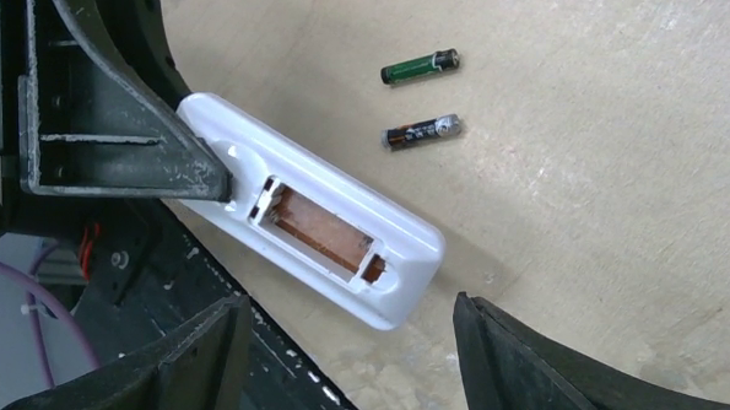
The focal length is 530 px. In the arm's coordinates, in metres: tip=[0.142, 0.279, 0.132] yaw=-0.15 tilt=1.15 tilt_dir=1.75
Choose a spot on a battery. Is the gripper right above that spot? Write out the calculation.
Battery: pixel (442, 128)
Spot straight below the gripper: (505, 309)
Offset right in the image ≈ -0.024 m
Offset up in the image ≈ 0.089 m
Image right, in the arm's axes = (cos(yaw), sin(yaw)) = (cos(-0.15), sin(-0.15)) = (0.989, -0.149)
Image up, in the arm's axes = (-sin(yaw), cos(yaw)) = (0.149, 0.989)
Move = offset right * image right + offset up * image up = -0.024 * (0.989, -0.149) + 0.089 * (0.149, 0.989) = (-0.010, 0.092) m
Goal = tip + move = (0.142, 0.279) + (-0.010, 0.092) = (0.132, 0.371) m
Length of the move = sqrt((-0.010)^2 + 0.092^2) = 0.093 m
Lined up (within 0.02 m)? 0.093 >= 0.02, so no
